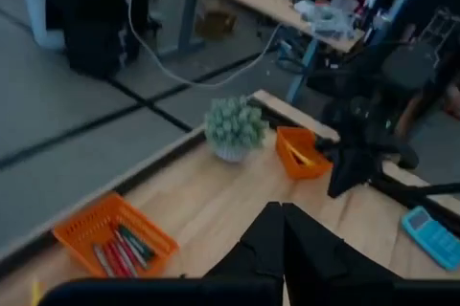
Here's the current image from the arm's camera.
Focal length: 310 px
Hey, how wide's the plant near column 236, row 126? Use mm. Format: JSON

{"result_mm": 141}

If you measured straight from the calculator near column 438, row 241 to the plant near column 236, row 126 with a ruler, what would you get? Use mm. Format: JSON

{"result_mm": 569}

